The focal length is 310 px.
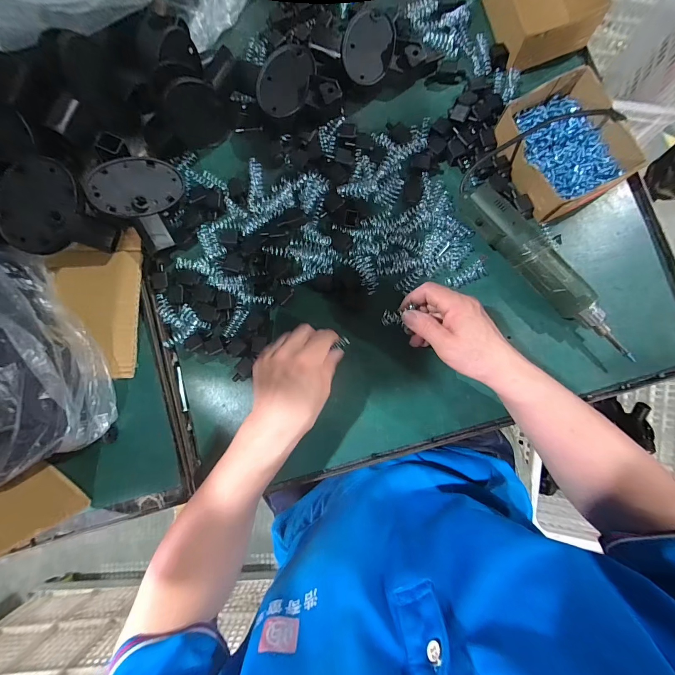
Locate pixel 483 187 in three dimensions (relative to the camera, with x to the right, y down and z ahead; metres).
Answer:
(0.171, -0.175, 0.366)

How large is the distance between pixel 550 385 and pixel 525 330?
0.114 metres

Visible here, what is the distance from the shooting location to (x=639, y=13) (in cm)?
85.6

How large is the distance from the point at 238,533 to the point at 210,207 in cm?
38.1

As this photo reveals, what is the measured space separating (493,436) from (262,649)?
38.3cm

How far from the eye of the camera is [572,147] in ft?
1.249

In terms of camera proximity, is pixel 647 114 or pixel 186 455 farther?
pixel 647 114

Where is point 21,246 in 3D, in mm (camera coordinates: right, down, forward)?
(-351, -101, 348)

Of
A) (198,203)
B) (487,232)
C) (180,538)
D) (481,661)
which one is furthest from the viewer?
(198,203)

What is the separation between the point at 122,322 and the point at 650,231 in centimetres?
66.2

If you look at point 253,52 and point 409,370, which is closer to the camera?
point 409,370

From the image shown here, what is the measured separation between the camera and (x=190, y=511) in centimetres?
29.9

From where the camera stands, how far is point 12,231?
344mm

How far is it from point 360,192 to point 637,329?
37.9 cm

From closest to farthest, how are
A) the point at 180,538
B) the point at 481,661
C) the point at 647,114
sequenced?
the point at 481,661 → the point at 180,538 → the point at 647,114

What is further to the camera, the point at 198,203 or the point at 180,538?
the point at 198,203

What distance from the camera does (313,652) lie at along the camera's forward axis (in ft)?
0.682

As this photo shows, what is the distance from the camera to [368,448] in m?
0.372

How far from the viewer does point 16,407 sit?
305 millimetres

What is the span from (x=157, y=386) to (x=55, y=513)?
0.558 feet

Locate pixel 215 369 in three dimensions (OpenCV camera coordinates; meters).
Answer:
(-0.155, 0.041, 0.400)

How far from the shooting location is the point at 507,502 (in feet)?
1.320

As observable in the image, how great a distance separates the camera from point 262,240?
39.8cm
